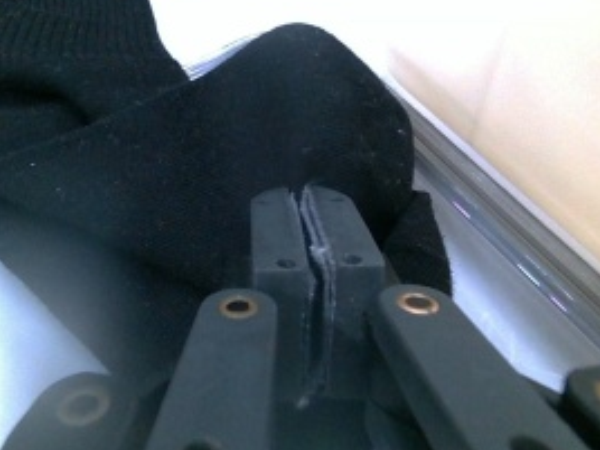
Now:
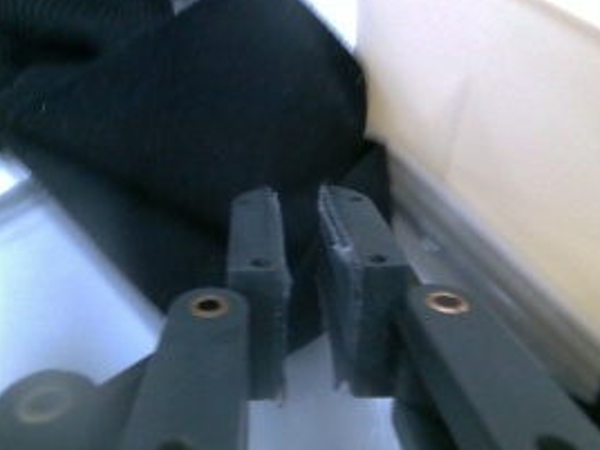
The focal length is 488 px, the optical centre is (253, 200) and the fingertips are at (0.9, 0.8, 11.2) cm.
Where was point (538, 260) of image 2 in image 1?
[576, 222]
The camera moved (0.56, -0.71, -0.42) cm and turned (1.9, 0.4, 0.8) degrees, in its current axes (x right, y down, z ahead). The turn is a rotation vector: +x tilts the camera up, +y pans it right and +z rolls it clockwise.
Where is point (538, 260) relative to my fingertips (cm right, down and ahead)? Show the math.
Match in image 1: (576, 222)
Lens distortion: small
With the camera's turn undone = (576, 222) rotated by (-1.9, -0.4, -0.8) degrees = (572, 234)
Shift in x = 572 − 538 = 34 px
Pixels from centre = 572 − 253 = 319 px
Depth = (focal length × move right − pixels from centre × move ahead) ÷ shift = (488 × 0.56 − 319 × (-0.42)) ÷ 34 = (273.28 − (-133.98)) ÷ 34 = 407.26 ÷ 34 = 12.0 cm
Right of the camera = (x − centre x) × depth ÷ focal length = (538 − 253) × 12.0 ÷ 488 = 7.0 cm
Down from the camera = (y − centre y) × depth ÷ focal length = (260 − 200) × 12.0 ÷ 488 = 1.5 cm
Offset = (right, down, depth) − fingertips = (7.0, 1.5, 12.0) − (0.9, 0.8, 11.2) = (6.1, 0.7, 0.8) cm
Between the fingers? no
